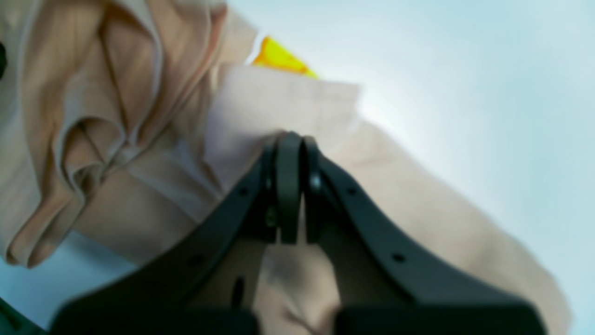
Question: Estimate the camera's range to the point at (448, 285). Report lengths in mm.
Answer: 50 mm.

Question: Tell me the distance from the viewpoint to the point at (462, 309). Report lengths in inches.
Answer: 1.5 in.

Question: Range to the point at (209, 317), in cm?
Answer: 3.7 cm.

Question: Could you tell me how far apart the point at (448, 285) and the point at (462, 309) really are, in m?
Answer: 0.013 m.

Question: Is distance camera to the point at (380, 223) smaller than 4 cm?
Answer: No.

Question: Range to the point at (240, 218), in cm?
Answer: 7.1 cm.

